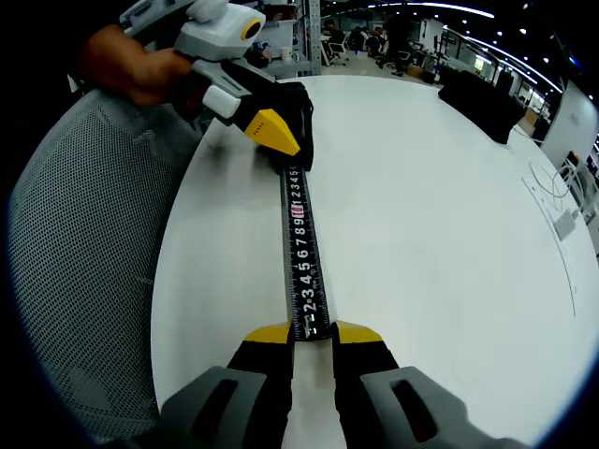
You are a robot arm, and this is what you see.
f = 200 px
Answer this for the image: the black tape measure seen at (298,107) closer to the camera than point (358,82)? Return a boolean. True
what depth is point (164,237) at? 17.3 cm.
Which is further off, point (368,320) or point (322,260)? Point (322,260).
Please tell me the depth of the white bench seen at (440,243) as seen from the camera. 15.1 cm.
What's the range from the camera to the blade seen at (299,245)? 14.7 cm.
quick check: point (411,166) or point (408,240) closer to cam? Point (408,240).
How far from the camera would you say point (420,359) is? 10.3 cm.
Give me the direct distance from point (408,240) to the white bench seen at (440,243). 3.4 cm.
